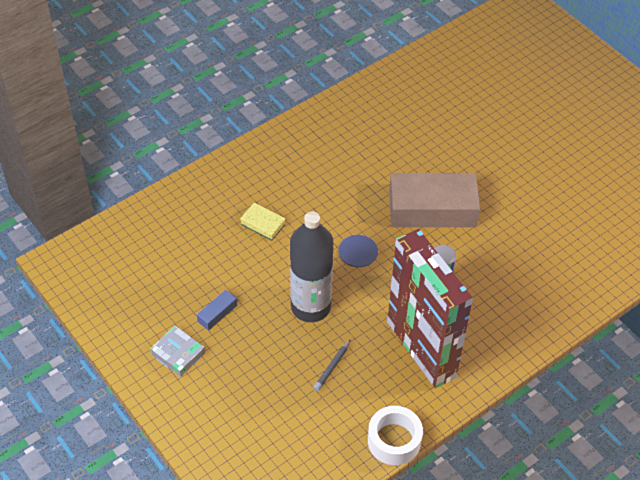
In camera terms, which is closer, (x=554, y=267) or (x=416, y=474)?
(x=554, y=267)

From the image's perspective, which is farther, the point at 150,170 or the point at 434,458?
the point at 150,170

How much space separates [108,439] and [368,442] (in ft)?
4.108

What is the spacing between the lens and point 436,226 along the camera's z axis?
2733mm

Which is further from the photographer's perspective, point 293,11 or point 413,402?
point 293,11

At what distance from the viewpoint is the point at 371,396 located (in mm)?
2471

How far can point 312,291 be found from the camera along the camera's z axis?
2.483 meters

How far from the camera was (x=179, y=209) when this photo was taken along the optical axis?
2757 mm

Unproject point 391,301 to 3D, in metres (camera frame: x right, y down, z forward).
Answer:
(0.149, 0.128, 2.506)

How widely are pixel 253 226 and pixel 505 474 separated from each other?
1.174 metres

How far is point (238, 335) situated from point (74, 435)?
3.549 feet

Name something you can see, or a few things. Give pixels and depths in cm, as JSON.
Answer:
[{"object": "marker", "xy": [331, 367], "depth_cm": 249.6}, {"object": "box", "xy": [428, 308], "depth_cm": 233.8}]

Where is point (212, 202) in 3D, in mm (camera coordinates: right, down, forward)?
(-248, -87, 2771)

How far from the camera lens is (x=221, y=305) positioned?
2562mm

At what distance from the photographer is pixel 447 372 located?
2.455 m

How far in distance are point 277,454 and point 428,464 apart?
43.11 inches

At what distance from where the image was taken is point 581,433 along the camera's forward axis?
3.457m

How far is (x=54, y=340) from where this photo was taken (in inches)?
142.50
